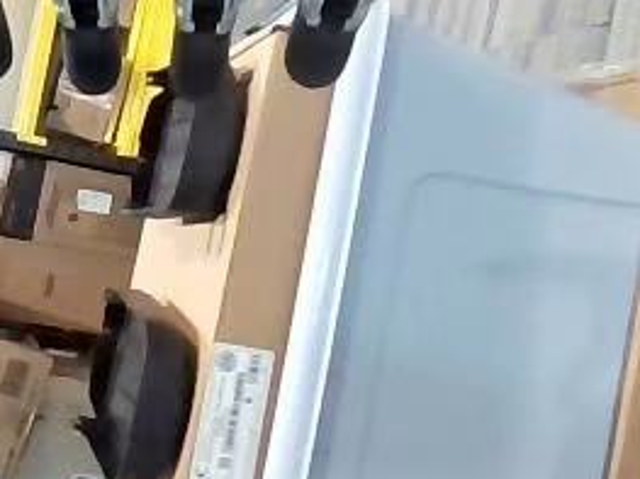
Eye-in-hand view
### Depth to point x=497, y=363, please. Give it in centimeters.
65.6 centimeters.

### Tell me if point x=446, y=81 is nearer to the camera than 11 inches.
No.

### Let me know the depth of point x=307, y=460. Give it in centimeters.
56.6 centimeters.

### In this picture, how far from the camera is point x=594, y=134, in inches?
26.7 inches.

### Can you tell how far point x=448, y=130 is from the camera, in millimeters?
610 millimeters.

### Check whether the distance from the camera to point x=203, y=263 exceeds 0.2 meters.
Yes.

